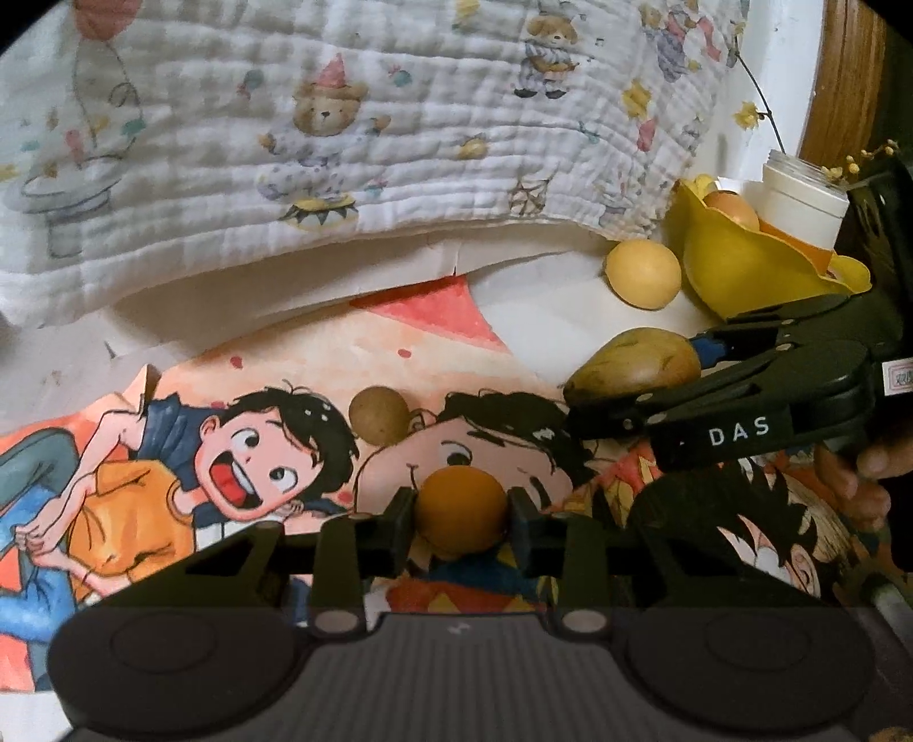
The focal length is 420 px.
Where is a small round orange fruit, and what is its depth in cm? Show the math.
Position in the image: (461, 503)
Edge pixels: (461, 466), (461, 555)
Span in pixels = 555 − 466 = 89 px
Physical span ≈ 3.3 cm
Depth = focal length × physical span ÷ span in pixels = 420 × 3.3 ÷ 89 = 15.6 cm
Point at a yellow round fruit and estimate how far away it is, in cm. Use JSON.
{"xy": [642, 269], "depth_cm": 29.0}
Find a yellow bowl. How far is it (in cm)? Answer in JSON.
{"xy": [736, 269], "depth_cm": 26.2}
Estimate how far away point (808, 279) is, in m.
0.21
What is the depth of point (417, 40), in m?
0.13
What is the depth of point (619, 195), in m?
0.26
